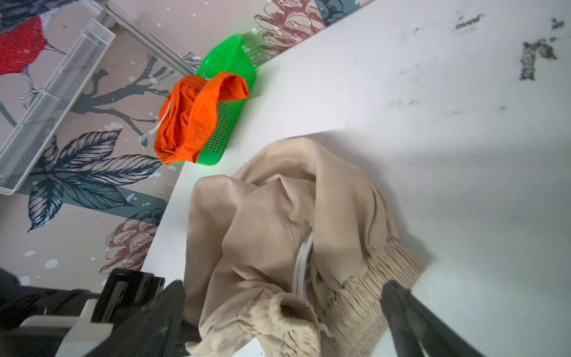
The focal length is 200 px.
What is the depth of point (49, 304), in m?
0.175
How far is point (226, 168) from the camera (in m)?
0.524
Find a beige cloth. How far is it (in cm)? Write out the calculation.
Pixel: (296, 190)
Edge pixels: (187, 247), (403, 247)
Apparent span = 403 − 187 = 216 px
True span ≈ 23.9 cm
Distance = focal length × true span ÷ apparent span = 200 × 23.9 ÷ 216 = 22.1 cm
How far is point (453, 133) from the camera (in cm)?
22.3
